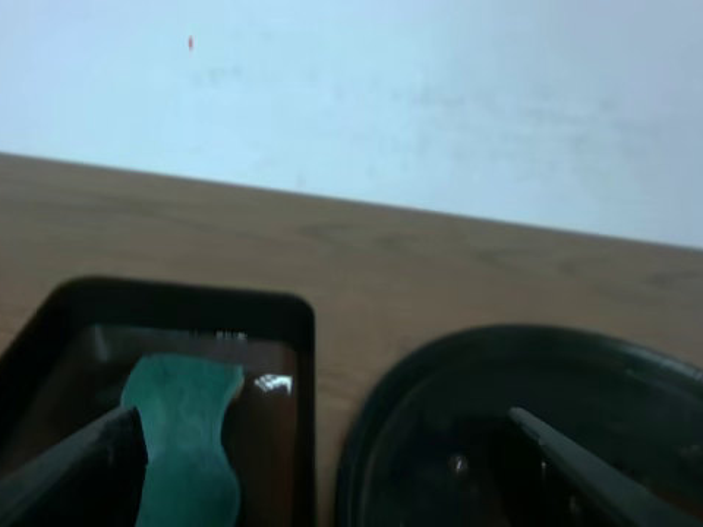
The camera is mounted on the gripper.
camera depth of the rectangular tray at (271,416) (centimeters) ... 31.1
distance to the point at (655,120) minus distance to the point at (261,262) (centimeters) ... 9.9
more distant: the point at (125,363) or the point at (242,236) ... point at (242,236)
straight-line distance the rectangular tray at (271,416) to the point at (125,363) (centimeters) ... 11.4
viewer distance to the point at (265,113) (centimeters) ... 55.7
